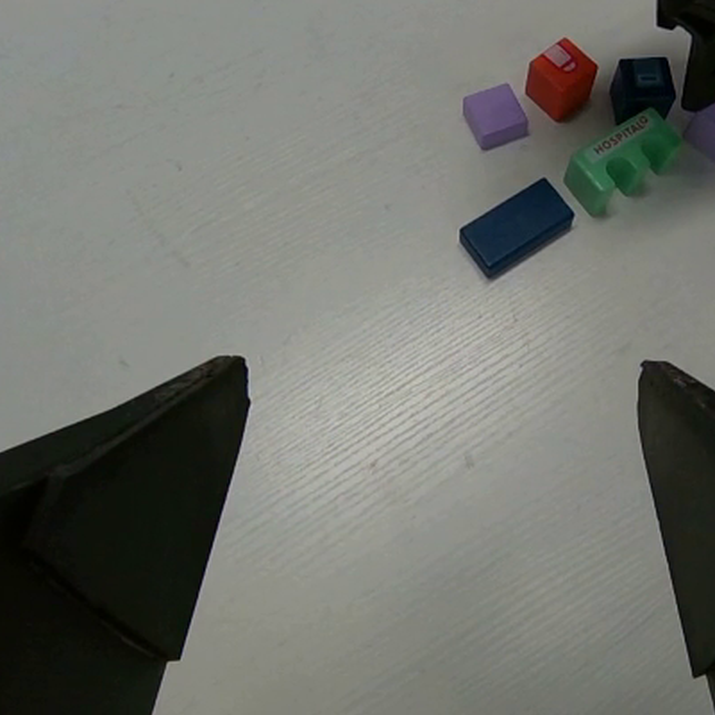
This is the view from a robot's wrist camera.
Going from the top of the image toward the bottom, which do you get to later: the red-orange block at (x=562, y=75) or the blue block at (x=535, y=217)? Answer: The blue block.
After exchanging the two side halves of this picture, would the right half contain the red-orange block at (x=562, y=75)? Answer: No.
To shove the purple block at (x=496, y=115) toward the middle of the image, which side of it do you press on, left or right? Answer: Right.
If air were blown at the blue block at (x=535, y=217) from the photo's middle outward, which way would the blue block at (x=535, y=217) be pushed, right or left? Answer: Right.
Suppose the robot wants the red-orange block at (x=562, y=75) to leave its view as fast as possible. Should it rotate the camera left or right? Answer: Left.
